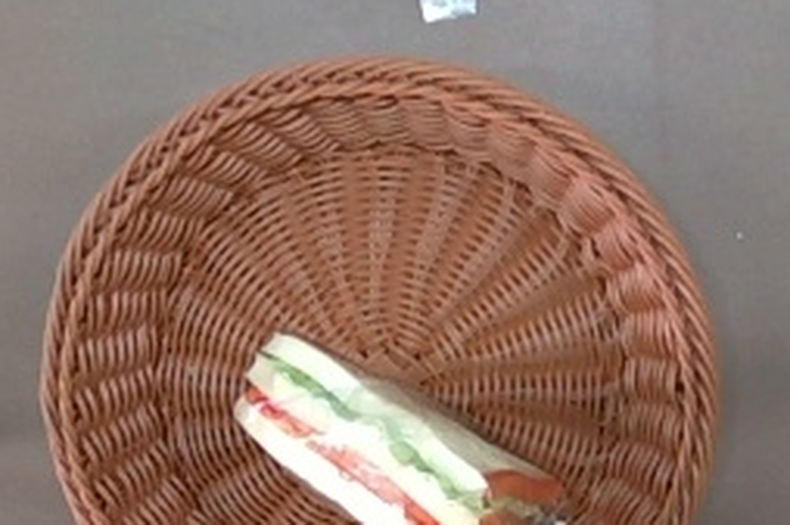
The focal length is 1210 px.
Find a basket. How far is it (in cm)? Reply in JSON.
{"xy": [402, 212], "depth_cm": 55.2}
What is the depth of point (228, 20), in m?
0.547
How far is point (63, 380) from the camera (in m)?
0.526
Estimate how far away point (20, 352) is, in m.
0.581
